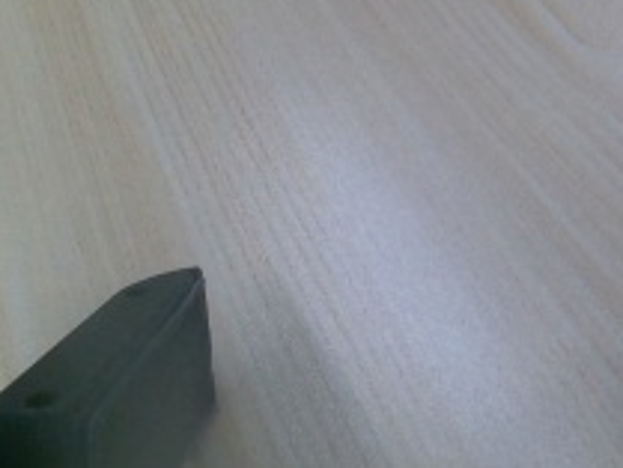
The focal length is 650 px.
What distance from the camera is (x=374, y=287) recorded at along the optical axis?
0.367 ft

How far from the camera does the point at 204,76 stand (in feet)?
0.471

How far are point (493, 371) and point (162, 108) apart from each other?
0.279ft

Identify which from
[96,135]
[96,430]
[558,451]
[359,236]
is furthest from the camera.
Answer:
[96,135]

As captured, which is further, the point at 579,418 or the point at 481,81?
the point at 481,81

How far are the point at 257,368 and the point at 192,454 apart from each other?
0.054 feet

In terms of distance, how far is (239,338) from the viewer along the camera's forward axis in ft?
0.363

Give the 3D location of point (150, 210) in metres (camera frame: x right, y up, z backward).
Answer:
(-0.029, 0.004, -0.127)

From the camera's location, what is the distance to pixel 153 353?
75 millimetres

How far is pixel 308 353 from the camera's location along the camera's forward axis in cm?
10.7

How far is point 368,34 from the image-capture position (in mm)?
144

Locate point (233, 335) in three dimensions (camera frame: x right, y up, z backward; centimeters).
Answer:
(-1.2, -1.7, -11.1)

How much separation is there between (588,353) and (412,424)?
31 millimetres

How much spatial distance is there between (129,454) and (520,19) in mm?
120

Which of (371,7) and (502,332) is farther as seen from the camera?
(371,7)

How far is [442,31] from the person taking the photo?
0.142m

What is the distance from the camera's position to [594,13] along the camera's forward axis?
0.139m

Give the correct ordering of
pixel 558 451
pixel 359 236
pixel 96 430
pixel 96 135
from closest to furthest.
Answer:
pixel 96 430 → pixel 558 451 → pixel 359 236 → pixel 96 135

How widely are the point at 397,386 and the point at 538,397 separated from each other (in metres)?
0.022

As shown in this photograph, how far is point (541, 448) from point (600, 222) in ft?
0.143

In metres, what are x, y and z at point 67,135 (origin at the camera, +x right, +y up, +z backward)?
(-0.048, 0.019, -0.139)

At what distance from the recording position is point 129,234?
12.4cm
